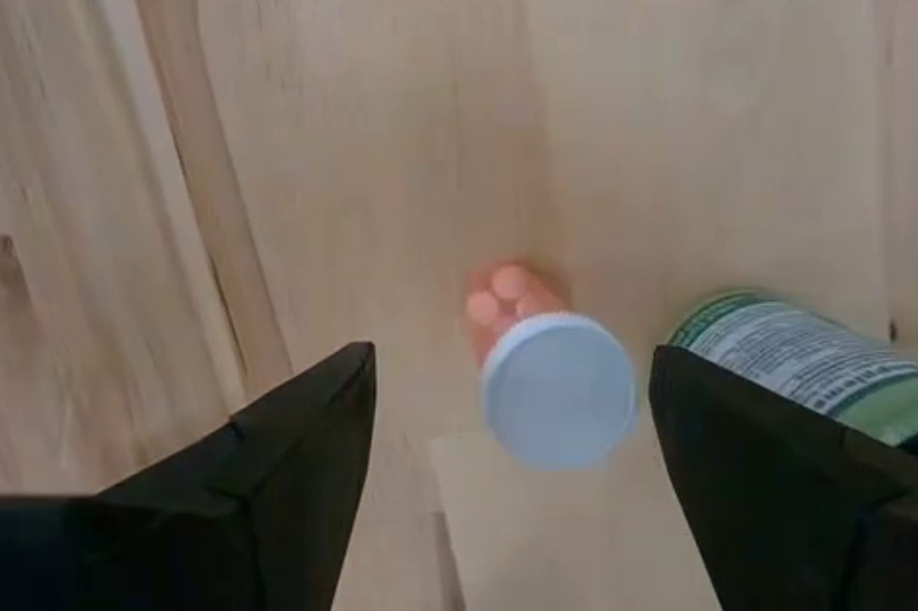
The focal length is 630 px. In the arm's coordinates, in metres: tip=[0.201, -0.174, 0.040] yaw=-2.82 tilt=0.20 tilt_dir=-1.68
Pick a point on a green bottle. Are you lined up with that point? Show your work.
Green bottle: at (825, 378)
Going straight down, the gripper lands at: (519, 360)
Offset right in the image ≈ 0.064 m
Offset up in the image ≈ -0.008 m
Image right, in the arm's axes = (cos(yaw), sin(yaw)) = (cos(-2.82), sin(-2.82)) = (-0.949, -0.316)
Image up, in the arm's axes = (-sin(yaw), cos(yaw)) = (0.316, -0.949)
Move = offset right · image right + offset up · image up = 0.064 · (-0.949, -0.316) + (-0.008) · (0.316, -0.949) = (-0.063, -0.013) m
New position = tip + move = (0.201, -0.174) + (-0.063, -0.013) = (0.138, -0.187) m
Distance to move = √((-0.063)² + (-0.013)²) = 0.064 m
Lined up (within 0.02 m)? 0.064 ≥ 0.02, so no
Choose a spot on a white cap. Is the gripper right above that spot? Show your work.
White cap: at (553, 390)
Going straight down, the gripper lands at: (519, 360)
Offset right in the image ≈ 0.006 m
Offset up in the image ≈ -0.006 m
Image right, in the arm's axes = (cos(yaw), sin(yaw)) = (cos(-2.82), sin(-2.82)) = (-0.949, -0.316)
Image up, in the arm's axes = (-sin(yaw), cos(yaw)) = (0.316, -0.949)
Move = offset right · image right + offset up · image up = 0.006 · (-0.949, -0.316) + (-0.006) · (0.316, -0.949) = (-0.008, 0.004) m
New position = tip + move = (0.201, -0.174) + (-0.008, 0.004) = (0.193, -0.170) m
Distance to move = √((-0.008)² + 0.004²) = 0.009 m
Lined up (within 0.02 m)? 0.009 < 0.02, so yes
